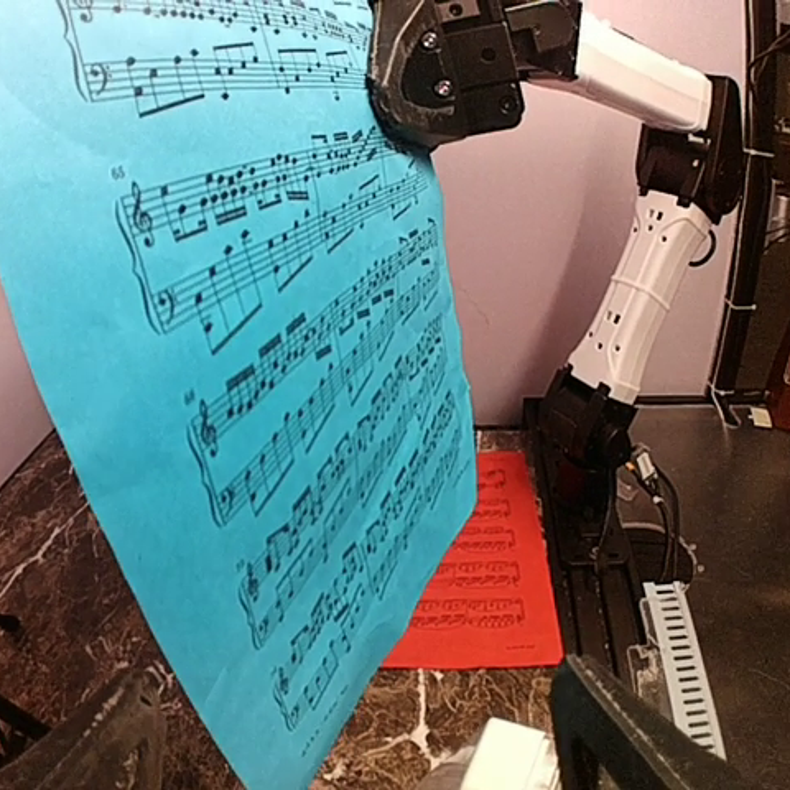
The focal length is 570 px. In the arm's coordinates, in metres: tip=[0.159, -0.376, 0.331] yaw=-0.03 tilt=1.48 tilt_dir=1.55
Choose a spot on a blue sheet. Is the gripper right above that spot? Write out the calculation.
Blue sheet: pixel (247, 364)
Going straight down, the gripper lands: below the image
Gap right in the image ≈ -0.018 m
Gap up in the image ≈ 0.047 m
Image right, in the arm's axes = (cos(yaw), sin(yaw)) = (cos(-0.03), sin(-0.03)) = (1.000, -0.030)
Image up, in the arm's axes = (-sin(yaw), cos(yaw)) = (0.030, 1.000)
Move = gap right * image right + gap up * image up = -0.018 * (1.000, -0.030) + 0.047 * (0.030, 1.000) = (-0.017, 0.048) m
Target = tip + move = (0.159, -0.376) + (-0.017, 0.048) = (0.142, -0.328) m
Length of the move = sqrt((-0.017)^2 + 0.048^2) = 0.051 m
Lined up (within 0.02 m)? 0.051 >= 0.02, so no
